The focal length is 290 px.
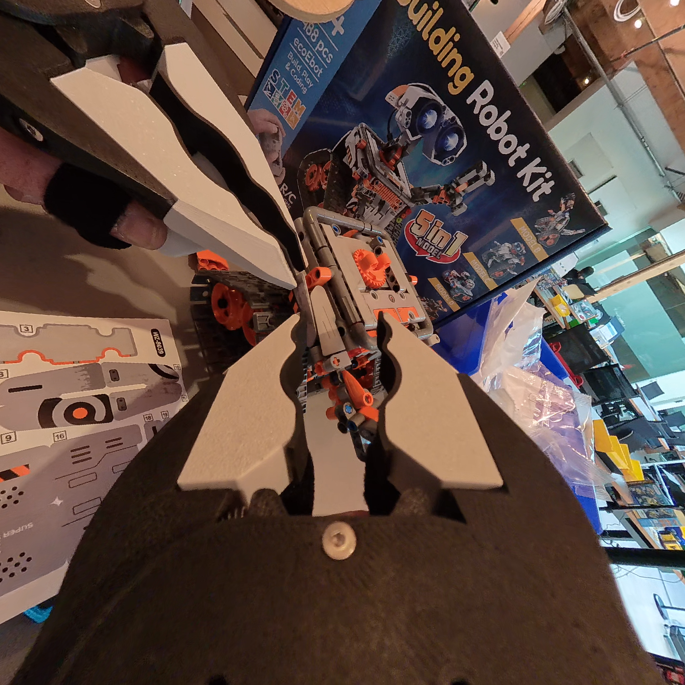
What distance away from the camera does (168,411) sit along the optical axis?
0.177 m

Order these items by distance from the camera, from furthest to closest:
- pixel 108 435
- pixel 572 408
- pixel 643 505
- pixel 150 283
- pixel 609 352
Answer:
pixel 609 352, pixel 643 505, pixel 572 408, pixel 150 283, pixel 108 435

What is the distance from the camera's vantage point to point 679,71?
3.945m

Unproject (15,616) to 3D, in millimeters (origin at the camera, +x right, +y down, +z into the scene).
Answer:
(-134, 112, 118)

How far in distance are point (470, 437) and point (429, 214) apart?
0.264m

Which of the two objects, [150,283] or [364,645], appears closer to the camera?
[364,645]

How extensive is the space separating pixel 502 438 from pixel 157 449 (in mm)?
85

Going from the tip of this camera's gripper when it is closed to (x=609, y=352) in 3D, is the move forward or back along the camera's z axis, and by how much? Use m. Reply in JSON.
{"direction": "forward", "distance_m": 4.571}

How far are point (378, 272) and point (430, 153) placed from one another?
150mm

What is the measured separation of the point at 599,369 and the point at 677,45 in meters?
4.473

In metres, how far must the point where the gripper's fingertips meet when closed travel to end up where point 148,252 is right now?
0.172

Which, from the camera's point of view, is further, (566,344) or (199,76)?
(566,344)

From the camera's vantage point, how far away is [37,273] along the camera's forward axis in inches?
6.72

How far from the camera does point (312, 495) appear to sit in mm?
219

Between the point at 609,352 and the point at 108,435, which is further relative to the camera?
the point at 609,352

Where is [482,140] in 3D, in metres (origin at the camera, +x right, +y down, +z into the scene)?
(0.119, -0.170, 0.243)

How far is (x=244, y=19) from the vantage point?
1.201 metres

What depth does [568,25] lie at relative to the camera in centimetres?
458.4

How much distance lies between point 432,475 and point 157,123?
0.144 m

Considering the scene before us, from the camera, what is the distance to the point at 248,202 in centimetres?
14.2

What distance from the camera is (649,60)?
4254mm

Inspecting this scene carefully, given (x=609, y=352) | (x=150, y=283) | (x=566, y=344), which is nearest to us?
(x=150, y=283)

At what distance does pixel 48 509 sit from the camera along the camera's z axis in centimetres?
12.4

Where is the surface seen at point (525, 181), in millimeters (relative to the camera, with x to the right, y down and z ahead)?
(155, -137, 244)

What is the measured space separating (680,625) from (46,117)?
5.930 metres

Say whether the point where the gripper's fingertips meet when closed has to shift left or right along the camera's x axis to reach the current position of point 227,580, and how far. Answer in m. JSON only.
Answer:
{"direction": "left", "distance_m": 0.018}

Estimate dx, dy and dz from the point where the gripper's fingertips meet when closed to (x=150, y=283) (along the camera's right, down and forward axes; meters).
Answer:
(-0.141, -0.028, 0.057)
